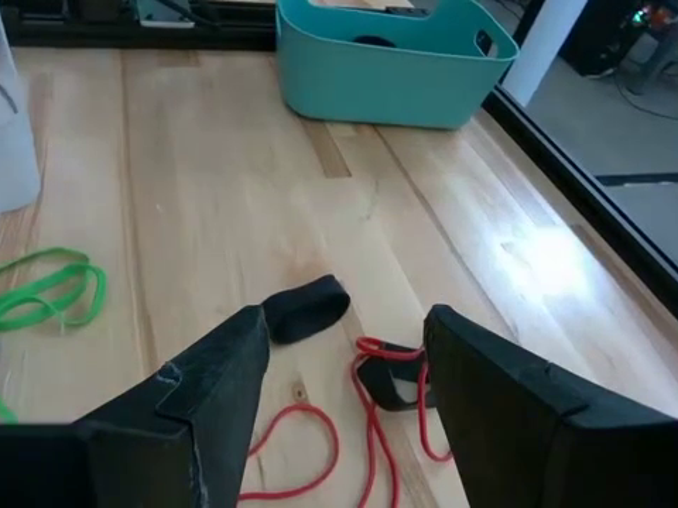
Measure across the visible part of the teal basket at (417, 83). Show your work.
True size ≈ 18.8 cm
Edge pixels: (278, 64), (509, 64)
Size in the image = 509 − 278 = 231 px
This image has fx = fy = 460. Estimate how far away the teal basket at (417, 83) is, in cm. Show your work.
Distance from the camera = focal length × true size / size in the image = 460 × 18.8 / 231 = 37.4 cm
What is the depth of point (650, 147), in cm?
220.8
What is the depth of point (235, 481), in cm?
7.9
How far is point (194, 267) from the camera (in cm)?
27.9
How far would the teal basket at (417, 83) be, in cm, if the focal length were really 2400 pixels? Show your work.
Distance from the camera = focal length × true size / size in the image = 2400 × 18.8 / 231 = 195.3 cm
